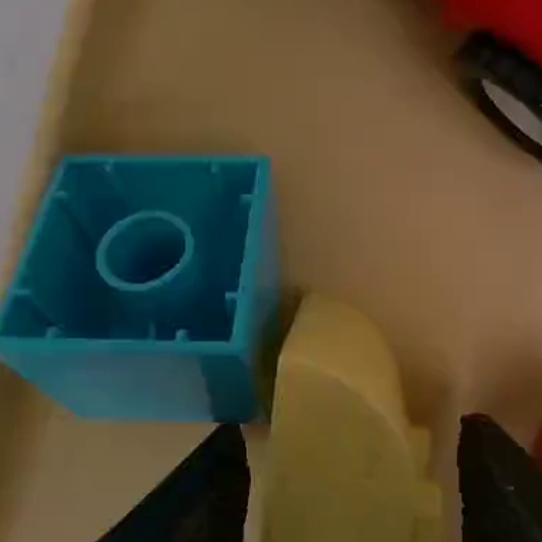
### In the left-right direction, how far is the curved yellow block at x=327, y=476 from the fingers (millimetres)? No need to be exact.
left: 4 mm

